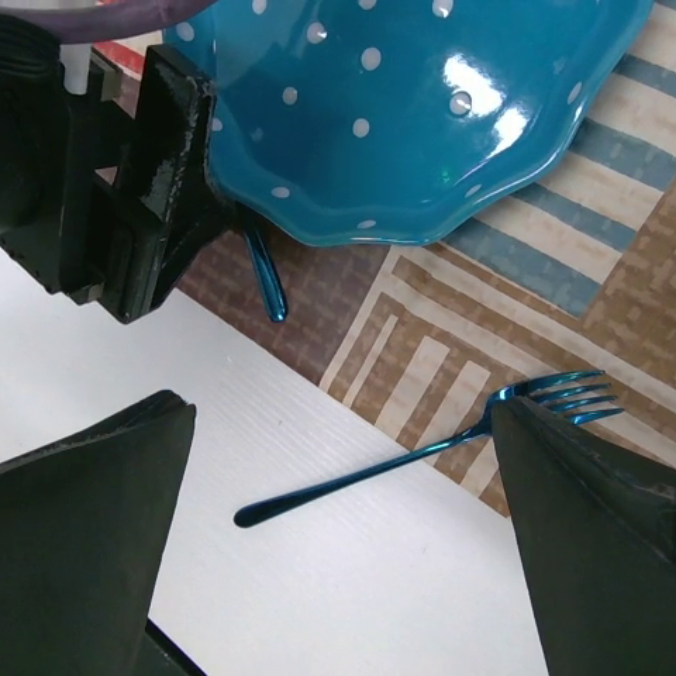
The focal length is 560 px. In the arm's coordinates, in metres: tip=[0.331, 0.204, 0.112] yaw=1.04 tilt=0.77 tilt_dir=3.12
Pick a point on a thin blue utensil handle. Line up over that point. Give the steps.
Thin blue utensil handle: at (258, 513)
Going straight down, the gripper lands at: (442, 332)
Gap right in the picture ~ -0.097 m
Gap up in the picture ~ -0.111 m
Picture right, in the arm's axes = (cos(yaw), sin(yaw)) = (cos(1.04), sin(1.04)) = (0.506, 0.862)
Picture up, in the arm's axes = (-sin(yaw), cos(yaw)) = (-0.862, 0.506)
Move = gap right * picture right + gap up * picture up = -0.097 * (0.506, 0.862) + (-0.111) * (-0.862, 0.506) = (0.047, -0.140) m
New position = tip + move = (0.331, 0.204) + (0.047, -0.140) = (0.378, 0.064) m
Distance to move = sqrt(0.047**2 + (-0.140)**2) = 0.148 m
Lined up to begin with (within 0.02 m)? 0.148 >= 0.02, so no
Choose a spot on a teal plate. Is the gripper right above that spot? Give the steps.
Teal plate: at (373, 120)
Going straight down, the gripper lands at: (442, 332)
Gap right in the picture ~ -0.031 m
Gap up in the picture ~ 0.088 m
Picture right, in the arm's axes = (cos(yaw), sin(yaw)) = (cos(1.04), sin(1.04)) = (0.506, 0.862)
Picture up, in the arm's axes = (-sin(yaw), cos(yaw)) = (-0.862, 0.506)
Move = gap right * picture right + gap up * picture up = -0.031 * (0.506, 0.862) + 0.088 * (-0.862, 0.506) = (-0.092, 0.018) m
New position = tip + move = (0.331, 0.204) + (-0.092, 0.018) = (0.239, 0.222) m
Distance to move = sqrt((-0.092)**2 + 0.018**2) = 0.094 m
Lined up (within 0.02 m)? 0.094 >= 0.02, so no
